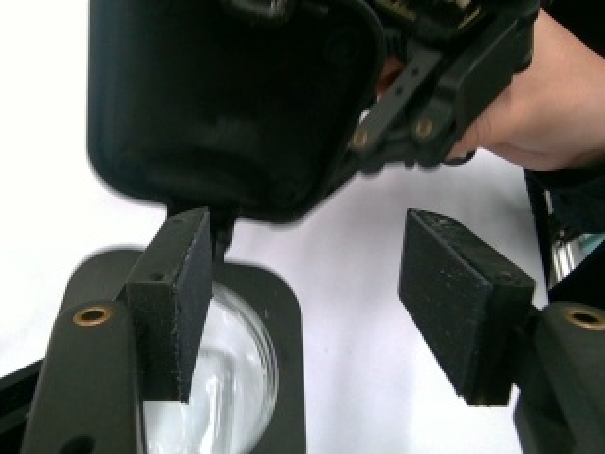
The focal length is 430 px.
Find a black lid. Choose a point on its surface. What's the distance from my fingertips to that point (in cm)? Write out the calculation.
Where the fingertips would meet: pixel (303, 243), depth ≈ 11.2 cm
Black lid: pixel (228, 101), depth ≈ 11.4 cm
Forward = object depth − fingertip depth = 11.4 − 11.2 = 0.2 cm
Right of the fingertips ≈ -2.0 cm
Down from the fingertips ≈ -3.8 cm
Total distance = √(forward² + right² + down²) = √(0.2² + (-2.0)² + (-3.8)²) = 4.3 cm
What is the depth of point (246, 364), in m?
0.134
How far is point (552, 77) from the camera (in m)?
0.177
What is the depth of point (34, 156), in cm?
24.0
